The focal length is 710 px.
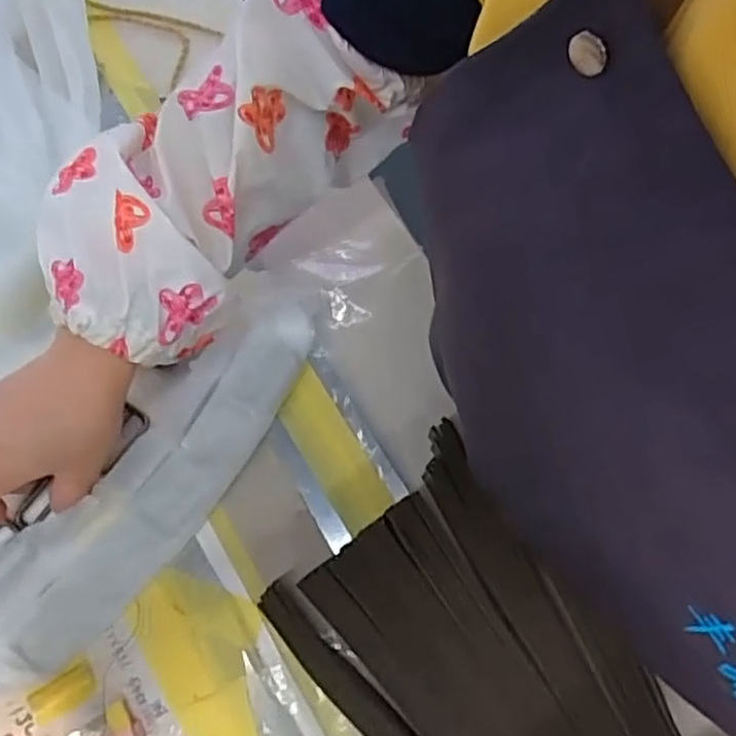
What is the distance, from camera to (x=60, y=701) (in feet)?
1.28

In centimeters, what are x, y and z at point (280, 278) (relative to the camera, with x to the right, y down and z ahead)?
(-5.5, -5.7, 44.5)

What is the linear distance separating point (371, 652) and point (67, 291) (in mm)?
236

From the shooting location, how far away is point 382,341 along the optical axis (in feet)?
1.46

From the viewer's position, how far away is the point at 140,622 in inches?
15.95

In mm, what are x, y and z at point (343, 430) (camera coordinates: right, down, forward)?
(-15, 38, 431)

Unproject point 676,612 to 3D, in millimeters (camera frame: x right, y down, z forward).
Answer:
(104, 82, 245)

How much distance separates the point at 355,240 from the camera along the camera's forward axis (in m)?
0.47

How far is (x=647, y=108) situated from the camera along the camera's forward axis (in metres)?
0.19

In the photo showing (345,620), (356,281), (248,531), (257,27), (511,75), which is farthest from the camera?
(356,281)

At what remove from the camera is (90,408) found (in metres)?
0.35

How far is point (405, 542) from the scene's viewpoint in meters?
0.39

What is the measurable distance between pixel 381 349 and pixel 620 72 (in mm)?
267

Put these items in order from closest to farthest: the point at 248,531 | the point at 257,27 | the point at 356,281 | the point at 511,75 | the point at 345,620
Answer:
the point at 511,75 < the point at 257,27 < the point at 345,620 < the point at 248,531 < the point at 356,281

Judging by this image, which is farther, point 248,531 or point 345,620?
point 248,531

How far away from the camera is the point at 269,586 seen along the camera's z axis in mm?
407

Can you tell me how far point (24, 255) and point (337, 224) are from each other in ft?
0.65

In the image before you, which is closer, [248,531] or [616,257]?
[616,257]

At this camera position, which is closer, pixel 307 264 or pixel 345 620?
pixel 345 620

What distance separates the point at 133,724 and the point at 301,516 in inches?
5.45

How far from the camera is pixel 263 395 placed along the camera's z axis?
423mm

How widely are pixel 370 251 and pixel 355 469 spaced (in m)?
0.14

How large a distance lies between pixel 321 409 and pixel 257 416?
0.04m
